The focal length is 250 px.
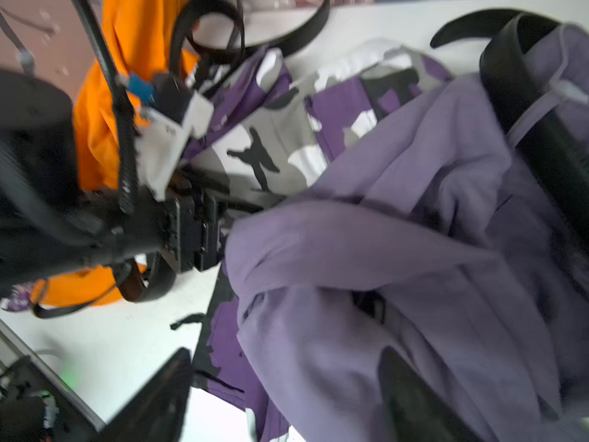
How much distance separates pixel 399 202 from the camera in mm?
220

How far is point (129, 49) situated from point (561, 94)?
517 mm

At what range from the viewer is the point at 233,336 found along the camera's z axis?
0.312 metres

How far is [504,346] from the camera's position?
0.178 metres

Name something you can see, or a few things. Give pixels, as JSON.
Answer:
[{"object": "lavender trousers", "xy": [411, 248]}]

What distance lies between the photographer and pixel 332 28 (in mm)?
441

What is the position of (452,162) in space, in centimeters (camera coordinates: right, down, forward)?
(13.8, -4.8, 22.2)

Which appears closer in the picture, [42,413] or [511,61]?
[511,61]

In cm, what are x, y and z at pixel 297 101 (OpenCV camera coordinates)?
(0.3, -12.9, 28.6)

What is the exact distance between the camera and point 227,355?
30.6 centimetres

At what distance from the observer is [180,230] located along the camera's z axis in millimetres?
198

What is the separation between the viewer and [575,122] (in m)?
0.222

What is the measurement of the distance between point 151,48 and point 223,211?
329 mm

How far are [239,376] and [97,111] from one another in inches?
16.84

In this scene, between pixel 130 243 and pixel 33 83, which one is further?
pixel 130 243

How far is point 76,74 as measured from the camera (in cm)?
52.3

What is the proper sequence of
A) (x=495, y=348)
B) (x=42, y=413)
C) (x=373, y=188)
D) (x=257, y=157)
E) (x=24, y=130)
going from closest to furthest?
(x=24, y=130)
(x=495, y=348)
(x=373, y=188)
(x=257, y=157)
(x=42, y=413)

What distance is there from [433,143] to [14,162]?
0.913ft
